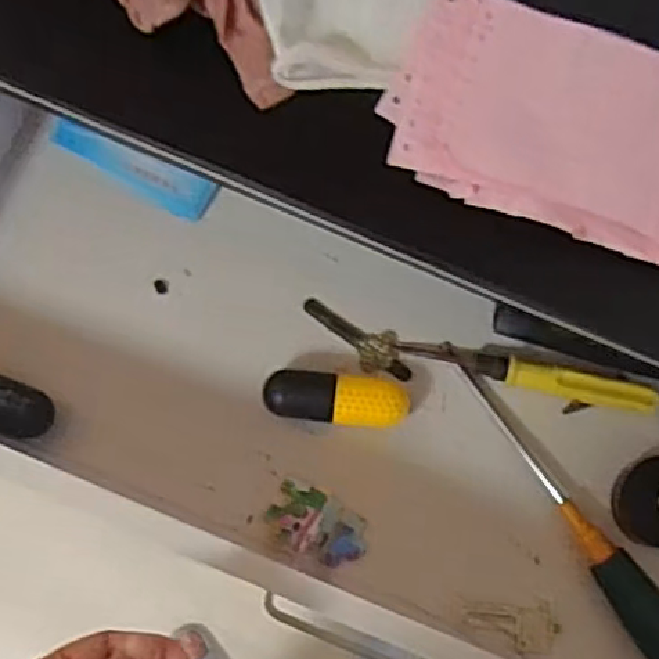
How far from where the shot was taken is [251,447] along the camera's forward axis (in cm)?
53.6

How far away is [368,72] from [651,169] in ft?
0.491

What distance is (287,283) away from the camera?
0.556 m

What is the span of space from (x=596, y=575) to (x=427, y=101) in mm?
297

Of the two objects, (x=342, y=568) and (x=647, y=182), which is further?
(x=342, y=568)

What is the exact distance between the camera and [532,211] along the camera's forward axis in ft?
1.377

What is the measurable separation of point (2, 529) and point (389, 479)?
1248 mm

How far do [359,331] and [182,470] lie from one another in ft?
0.466

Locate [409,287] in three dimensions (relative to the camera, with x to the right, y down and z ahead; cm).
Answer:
(5.2, -2.7, 55.4)

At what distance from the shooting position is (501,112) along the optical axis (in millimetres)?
421

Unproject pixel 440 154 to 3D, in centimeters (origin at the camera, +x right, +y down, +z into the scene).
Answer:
(5.5, -8.4, 42.0)

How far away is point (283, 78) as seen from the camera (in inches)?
17.32

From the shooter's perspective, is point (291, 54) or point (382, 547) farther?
point (382, 547)

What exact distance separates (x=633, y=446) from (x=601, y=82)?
231mm

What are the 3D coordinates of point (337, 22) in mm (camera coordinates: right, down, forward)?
(5, -156, 451)

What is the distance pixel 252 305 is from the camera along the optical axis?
55.7 centimetres

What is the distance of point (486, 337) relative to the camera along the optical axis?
54.9 centimetres

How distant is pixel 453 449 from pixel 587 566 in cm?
11.0

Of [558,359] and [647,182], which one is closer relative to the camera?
[647,182]

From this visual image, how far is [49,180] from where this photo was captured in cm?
56.4

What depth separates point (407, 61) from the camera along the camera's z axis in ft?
1.444
